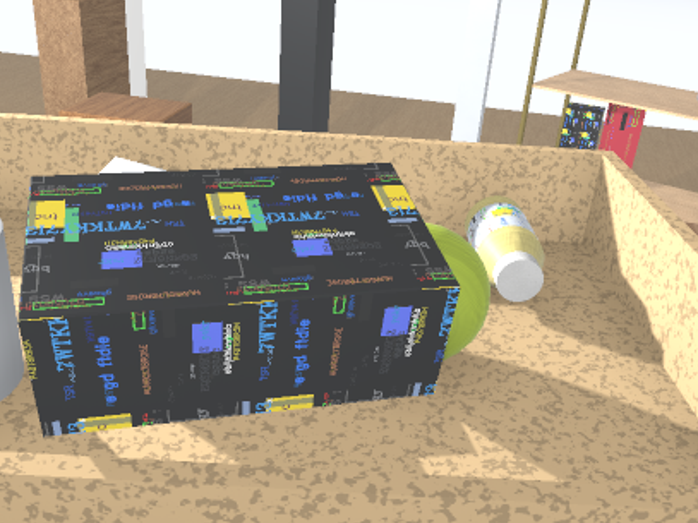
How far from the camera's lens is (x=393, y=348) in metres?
0.323

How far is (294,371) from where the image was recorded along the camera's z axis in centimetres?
31.6

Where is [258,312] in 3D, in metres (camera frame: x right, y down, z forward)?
(-0.034, 0.019, 0.293)

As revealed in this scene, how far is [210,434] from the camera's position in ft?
1.245

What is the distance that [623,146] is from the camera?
198.5cm

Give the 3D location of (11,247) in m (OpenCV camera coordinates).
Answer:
(-0.237, -0.009, 0.554)

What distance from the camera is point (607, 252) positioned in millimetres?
577

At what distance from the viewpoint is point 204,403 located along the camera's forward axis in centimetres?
31.5

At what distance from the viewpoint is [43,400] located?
293mm

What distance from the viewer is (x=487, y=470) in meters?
0.370

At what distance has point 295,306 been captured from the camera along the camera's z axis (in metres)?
0.296
